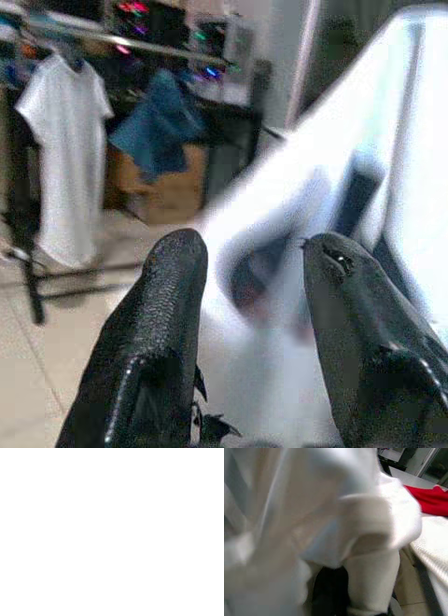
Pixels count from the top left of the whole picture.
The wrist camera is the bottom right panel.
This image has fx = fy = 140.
Measured from the camera, the surface at (x=359, y=512) is 0.06 metres away.
From where the picture was taken, the surface at (x=352, y=510) is about 0.07 metres away.
The distance from the camera to the surface at (x=440, y=541) exceeds that to the surface at (x=353, y=497) by 0.18 metres.
